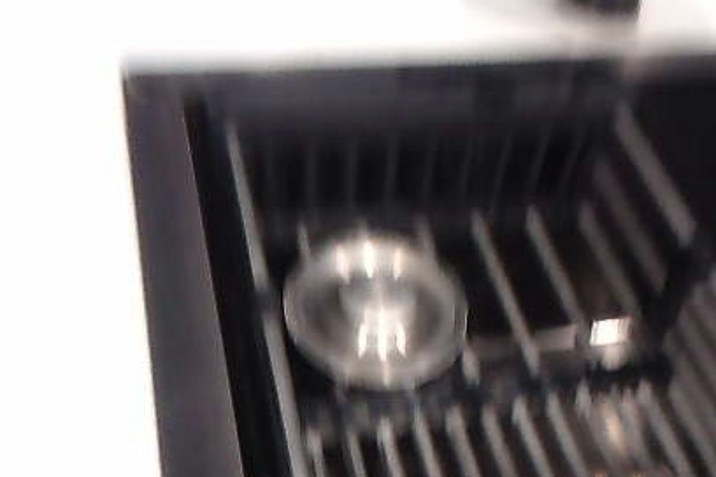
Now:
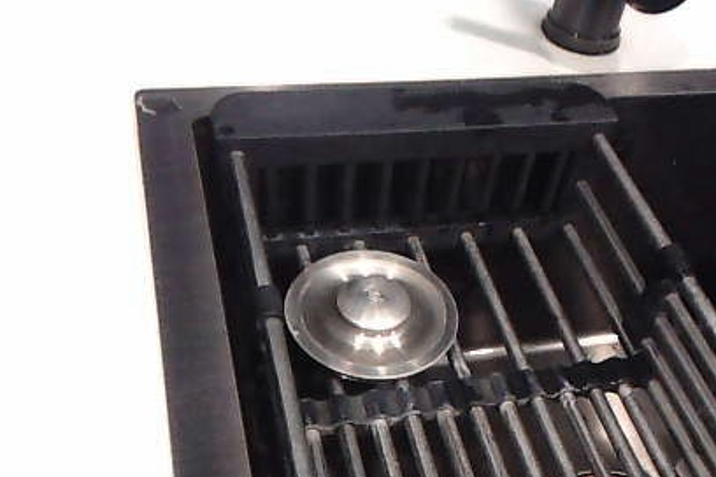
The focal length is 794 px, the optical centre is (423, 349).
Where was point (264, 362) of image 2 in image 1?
[260, 362]
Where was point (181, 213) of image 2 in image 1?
[171, 202]
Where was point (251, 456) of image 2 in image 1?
[246, 475]
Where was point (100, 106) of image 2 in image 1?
[84, 84]
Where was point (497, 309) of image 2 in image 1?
[509, 303]
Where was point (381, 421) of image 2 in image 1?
[386, 429]
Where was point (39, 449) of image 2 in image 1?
[13, 467]
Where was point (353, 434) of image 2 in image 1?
[356, 442]
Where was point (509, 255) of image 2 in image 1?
[520, 245]
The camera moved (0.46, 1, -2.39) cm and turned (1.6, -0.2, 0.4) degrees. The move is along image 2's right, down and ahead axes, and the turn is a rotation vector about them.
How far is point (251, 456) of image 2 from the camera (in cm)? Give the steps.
Same point in image 1: (246, 475)
Lens distortion: small
Corrected for the turn = (246, 475) rotated by (-1.6, 0.2, -0.4) degrees = (249, 499)
Parallax in y = 499 - 456 = 43 px
Pixels from centre = 499 - 349 = 150 px
Depth = (focal length × move down - pixels from centre × move ahead) / parallax = (794 × 1 - 150 × (-2.39)) / 43 = (794 - (-358.5)) / 43 = 1152.5 / 43 = 26.8 cm
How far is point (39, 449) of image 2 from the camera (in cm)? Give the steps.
Same point in image 1: (13, 467)
Lens distortion: small
Corrected for the turn = (13, 467) rotated by (-1.6, 0.2, -0.4) degrees = (16, 492)
Parallax in y = 492 - 449 = 43 px
Pixels from centre = 492 - 349 = 143 px
Depth = (focal length × move down - pixels from centre × move ahead) / parallax = (794 × 1 - 143 × (-2.39)) / 43 = (794 - (-341.77)) / 43 = 1135.77 / 43 = 26.4 cm
